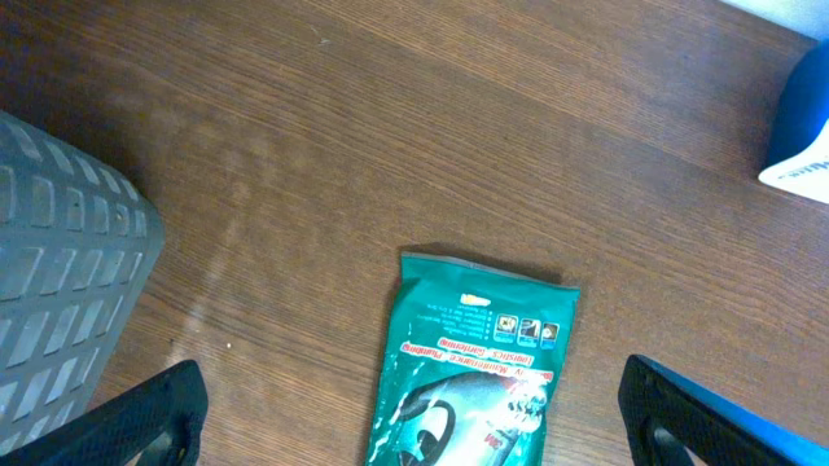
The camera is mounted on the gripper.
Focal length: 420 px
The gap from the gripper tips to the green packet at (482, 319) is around 22.6 cm.
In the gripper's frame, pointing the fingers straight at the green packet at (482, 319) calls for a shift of 5.0 cm right and 12.3 cm down.
